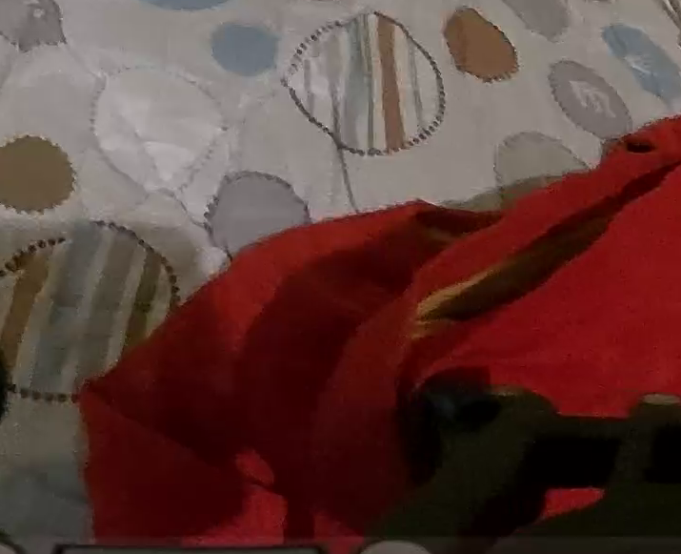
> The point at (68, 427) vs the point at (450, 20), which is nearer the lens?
point at (68, 427)
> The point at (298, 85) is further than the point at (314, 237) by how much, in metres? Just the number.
0.059
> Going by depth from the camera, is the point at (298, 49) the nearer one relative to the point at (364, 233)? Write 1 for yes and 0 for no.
0
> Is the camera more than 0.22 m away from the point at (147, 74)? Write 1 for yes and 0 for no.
1
